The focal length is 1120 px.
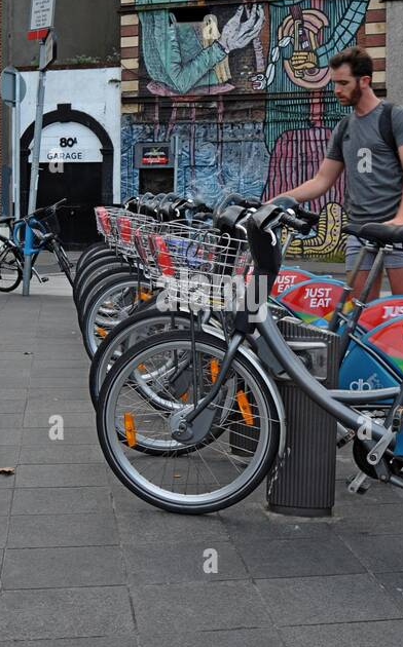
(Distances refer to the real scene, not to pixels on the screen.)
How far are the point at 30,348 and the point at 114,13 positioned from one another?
83.4 feet

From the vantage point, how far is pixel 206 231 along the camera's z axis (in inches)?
200

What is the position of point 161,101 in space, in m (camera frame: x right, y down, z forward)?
(-0.92, -5.18, 26.12)

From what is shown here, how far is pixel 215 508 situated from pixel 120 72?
22.8 meters

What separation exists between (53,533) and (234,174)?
845 inches

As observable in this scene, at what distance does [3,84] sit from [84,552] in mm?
11904

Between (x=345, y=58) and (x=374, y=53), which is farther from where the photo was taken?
(x=374, y=53)

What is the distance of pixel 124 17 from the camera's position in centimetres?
2675

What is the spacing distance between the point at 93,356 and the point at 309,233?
1.58 metres

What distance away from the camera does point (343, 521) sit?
4894 mm

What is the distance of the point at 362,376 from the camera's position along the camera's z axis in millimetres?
4760

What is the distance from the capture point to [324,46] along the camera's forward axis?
2455cm

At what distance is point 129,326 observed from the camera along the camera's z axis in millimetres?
5352

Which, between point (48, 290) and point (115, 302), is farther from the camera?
point (48, 290)

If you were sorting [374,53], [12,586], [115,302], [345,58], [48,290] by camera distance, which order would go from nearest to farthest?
[12,586] < [345,58] < [115,302] < [48,290] < [374,53]

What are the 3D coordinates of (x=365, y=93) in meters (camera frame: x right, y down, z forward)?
(0.94, -1.31, 6.39)

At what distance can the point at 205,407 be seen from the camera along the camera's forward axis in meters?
4.93

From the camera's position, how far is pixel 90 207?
2722cm

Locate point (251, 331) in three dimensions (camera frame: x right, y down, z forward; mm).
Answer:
(213, 34, 4768)

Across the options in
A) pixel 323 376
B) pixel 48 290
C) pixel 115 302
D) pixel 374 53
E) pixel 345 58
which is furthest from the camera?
pixel 374 53

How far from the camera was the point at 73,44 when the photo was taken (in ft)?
103

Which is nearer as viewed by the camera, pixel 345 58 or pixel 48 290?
pixel 345 58

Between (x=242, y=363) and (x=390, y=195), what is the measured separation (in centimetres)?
196
